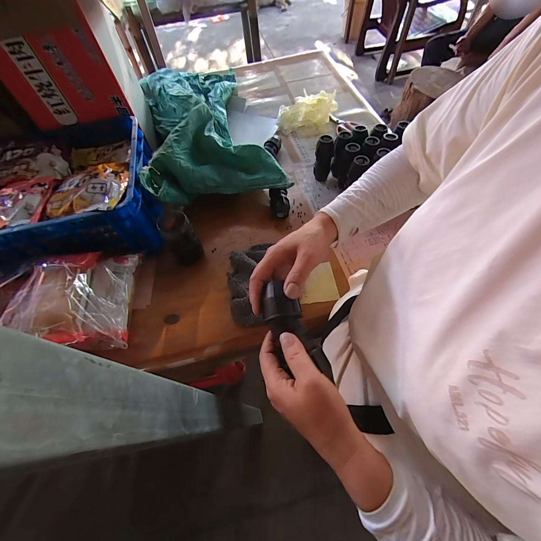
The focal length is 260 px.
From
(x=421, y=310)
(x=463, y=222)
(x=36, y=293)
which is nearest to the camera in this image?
(x=463, y=222)

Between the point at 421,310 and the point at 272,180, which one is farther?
the point at 272,180

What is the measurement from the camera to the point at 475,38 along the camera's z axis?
1780 mm

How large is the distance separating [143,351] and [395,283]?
1.590ft

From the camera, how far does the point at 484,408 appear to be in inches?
6.78

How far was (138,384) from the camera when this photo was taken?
217 millimetres

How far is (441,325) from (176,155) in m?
0.61

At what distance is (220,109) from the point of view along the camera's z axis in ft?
2.72

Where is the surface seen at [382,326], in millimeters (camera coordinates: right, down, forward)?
(128, 63, 292)

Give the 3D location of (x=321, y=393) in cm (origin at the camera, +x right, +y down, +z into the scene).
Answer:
(4.6, 11.2, 23.4)

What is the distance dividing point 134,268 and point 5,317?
0.21 m

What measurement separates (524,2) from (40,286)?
108.73 inches

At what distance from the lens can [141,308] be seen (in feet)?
1.83

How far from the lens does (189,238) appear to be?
540 mm

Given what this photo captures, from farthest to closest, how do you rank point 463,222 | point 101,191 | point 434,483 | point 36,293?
point 101,191 → point 36,293 → point 434,483 → point 463,222

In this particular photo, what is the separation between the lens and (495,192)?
196 millimetres

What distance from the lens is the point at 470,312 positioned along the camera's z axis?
191 millimetres

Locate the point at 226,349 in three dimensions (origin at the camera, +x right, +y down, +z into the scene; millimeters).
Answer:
(-91, 160, 524)

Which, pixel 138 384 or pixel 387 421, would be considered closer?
pixel 138 384

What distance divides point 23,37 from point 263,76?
81.9cm

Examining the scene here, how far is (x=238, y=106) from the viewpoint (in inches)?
36.82

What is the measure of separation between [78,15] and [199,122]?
0.965 ft

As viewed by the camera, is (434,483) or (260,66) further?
(260,66)
